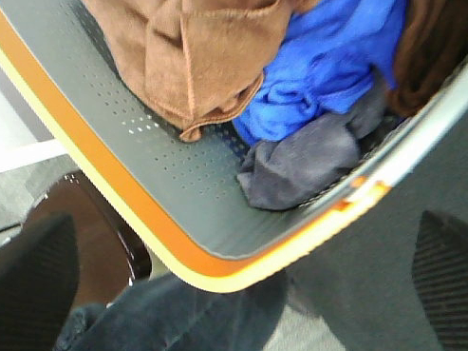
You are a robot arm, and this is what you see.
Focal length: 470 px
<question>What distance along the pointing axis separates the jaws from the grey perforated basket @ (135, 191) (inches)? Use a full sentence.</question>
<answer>The gripper's remaining advance to be level with the grey perforated basket @ (135, 191) is 6.4 inches.</answer>
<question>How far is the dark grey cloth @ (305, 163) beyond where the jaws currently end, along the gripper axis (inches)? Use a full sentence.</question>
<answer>The gripper's remaining advance to be level with the dark grey cloth @ (305, 163) is 7.6 inches.</answer>
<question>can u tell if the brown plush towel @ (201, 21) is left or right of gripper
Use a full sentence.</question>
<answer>Measured against the claw, the brown plush towel @ (201, 21) lies left.</answer>
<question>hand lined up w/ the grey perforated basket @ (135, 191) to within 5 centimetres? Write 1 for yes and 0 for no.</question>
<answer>0</answer>
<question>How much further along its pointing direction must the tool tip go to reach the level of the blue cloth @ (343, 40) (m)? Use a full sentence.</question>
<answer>The forward offset of the blue cloth @ (343, 40) from the gripper's fingertips along the approach axis is 0.203 metres.</answer>
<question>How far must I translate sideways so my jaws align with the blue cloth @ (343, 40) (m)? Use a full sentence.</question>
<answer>The left/right gap between the gripper fingers and the blue cloth @ (343, 40) measures 0.066 metres right.</answer>
